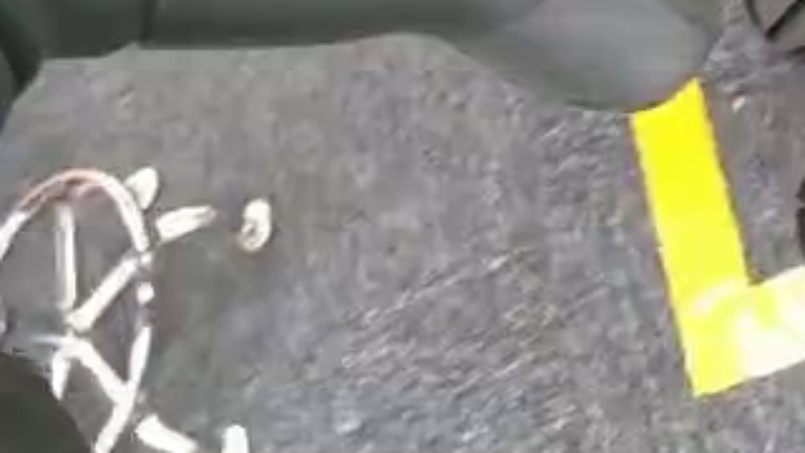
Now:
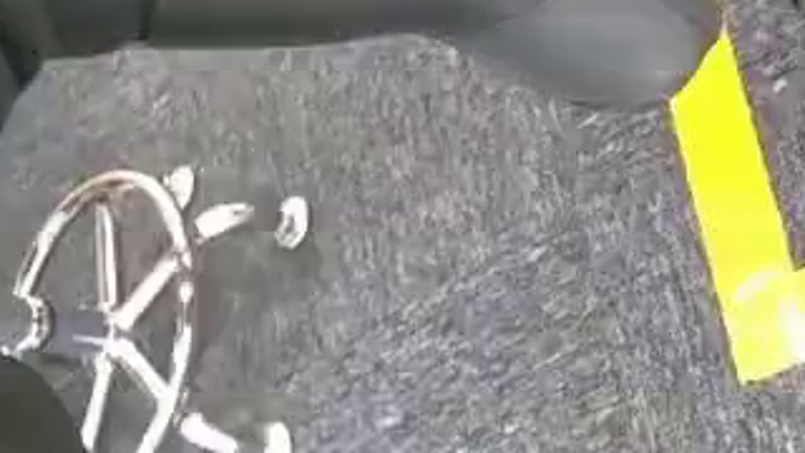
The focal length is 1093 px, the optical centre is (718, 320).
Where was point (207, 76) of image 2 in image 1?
[172, 78]
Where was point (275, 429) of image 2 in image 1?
[233, 432]
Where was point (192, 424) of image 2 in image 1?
[149, 426]
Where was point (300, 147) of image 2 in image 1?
[264, 150]
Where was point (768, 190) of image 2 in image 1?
[726, 205]
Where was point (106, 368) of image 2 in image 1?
[63, 368]
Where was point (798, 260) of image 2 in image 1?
[754, 275]
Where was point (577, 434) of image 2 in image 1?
[533, 443]
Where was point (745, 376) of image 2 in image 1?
[700, 388]
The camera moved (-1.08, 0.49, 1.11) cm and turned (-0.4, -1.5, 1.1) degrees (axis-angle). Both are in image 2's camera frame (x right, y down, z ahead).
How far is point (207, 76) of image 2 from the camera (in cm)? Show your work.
In image 1: (172, 78)
Lens distortion: small
Corrected for the turn = (172, 78) rotated by (0.4, 1.5, -1.1) degrees = (202, 83)
Parallax in y = 83 − 76 = 7 px, too small to triangulate
Depth ≈ 111.4 cm
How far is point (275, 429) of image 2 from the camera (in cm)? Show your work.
In image 1: (233, 432)
Lens distortion: small
Corrected for the turn = (233, 432) rotated by (0.4, 1.5, -1.1) degrees = (269, 432)
Parallax in x = 269 − 275 = -6 px, too small to triangulate
Depth ≈ 95.4 cm
